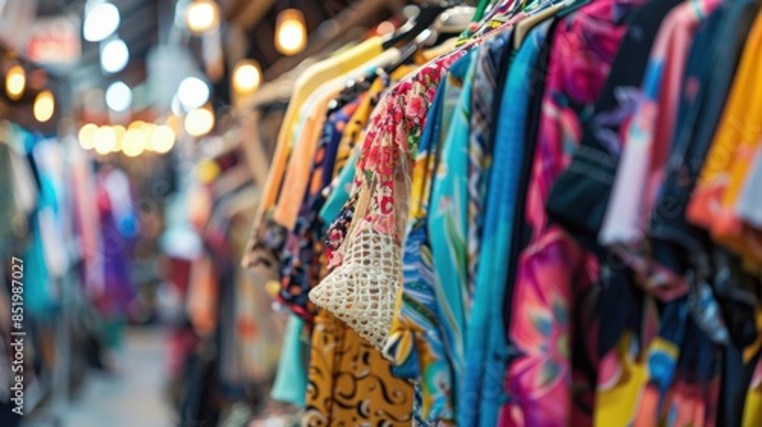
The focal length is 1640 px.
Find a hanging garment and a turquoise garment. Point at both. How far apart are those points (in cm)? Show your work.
Hanging garment: at (421, 293), depth ≈ 289.7 cm
Turquoise garment: at (453, 215), depth ≈ 284.7 cm
Offset across the image ≈ 14.8 cm
Depth offset = 289.7 − 284.7 = 5.0 cm
Straight-line distance = √(offset across the image² + depth offset²) = √(14.8² + 5.0²) = 15.6 cm
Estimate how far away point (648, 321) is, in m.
2.551
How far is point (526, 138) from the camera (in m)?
2.738
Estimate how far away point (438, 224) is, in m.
2.876
